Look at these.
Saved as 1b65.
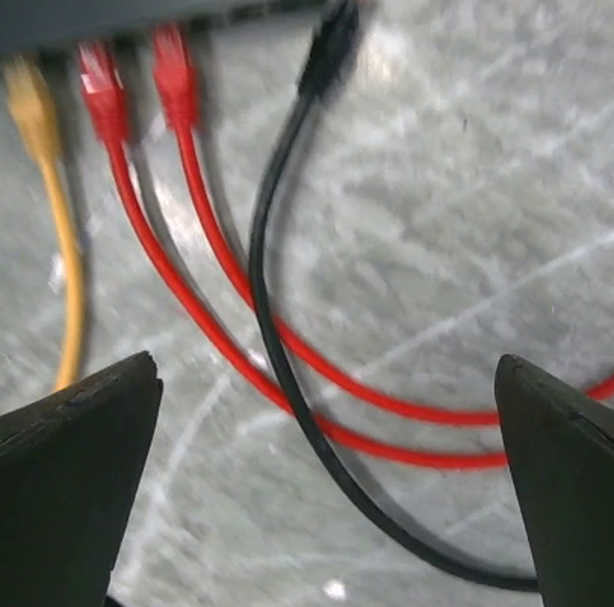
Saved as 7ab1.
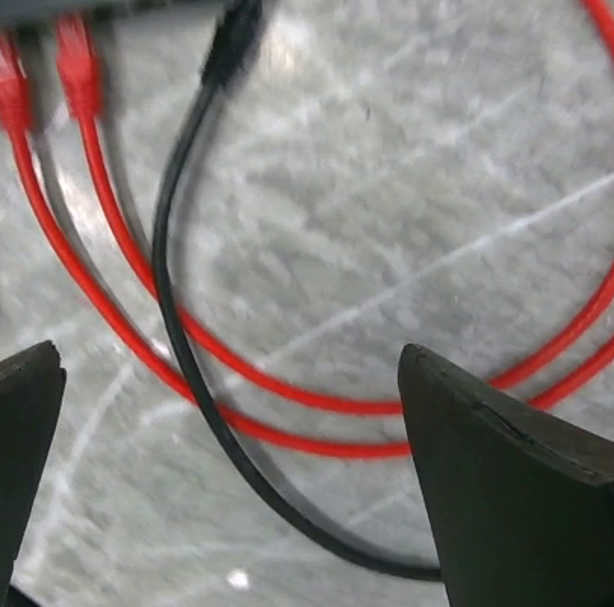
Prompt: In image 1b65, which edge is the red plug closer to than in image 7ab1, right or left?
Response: right

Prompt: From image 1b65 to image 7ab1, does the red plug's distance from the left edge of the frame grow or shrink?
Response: shrink

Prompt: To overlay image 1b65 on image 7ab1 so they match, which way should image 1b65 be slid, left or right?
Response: left

